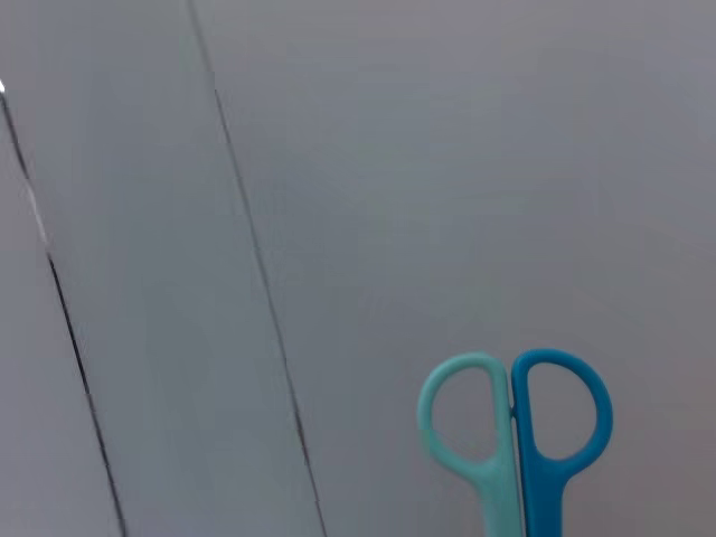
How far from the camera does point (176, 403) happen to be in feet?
2.44

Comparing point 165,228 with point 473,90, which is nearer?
point 473,90

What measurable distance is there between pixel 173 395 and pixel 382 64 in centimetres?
44.1

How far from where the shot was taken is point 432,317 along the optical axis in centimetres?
50.7

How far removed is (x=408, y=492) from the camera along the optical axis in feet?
1.83

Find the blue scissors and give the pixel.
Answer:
(544, 487)

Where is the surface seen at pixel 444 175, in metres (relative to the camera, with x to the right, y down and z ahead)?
(0.056, -0.067, 0.475)

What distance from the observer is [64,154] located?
755mm

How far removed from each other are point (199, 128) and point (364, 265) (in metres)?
0.21

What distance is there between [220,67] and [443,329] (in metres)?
0.30

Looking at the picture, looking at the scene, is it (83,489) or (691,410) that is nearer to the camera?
(691,410)

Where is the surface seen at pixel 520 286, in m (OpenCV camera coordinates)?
(0.107, 0.012, 0.466)

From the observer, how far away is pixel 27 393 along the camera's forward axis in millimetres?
821

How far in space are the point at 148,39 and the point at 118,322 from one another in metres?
0.32

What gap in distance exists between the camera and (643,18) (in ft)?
1.33

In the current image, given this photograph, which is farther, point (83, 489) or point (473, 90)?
point (83, 489)

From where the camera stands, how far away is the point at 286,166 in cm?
56.6

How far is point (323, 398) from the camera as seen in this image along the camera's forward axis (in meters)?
0.60
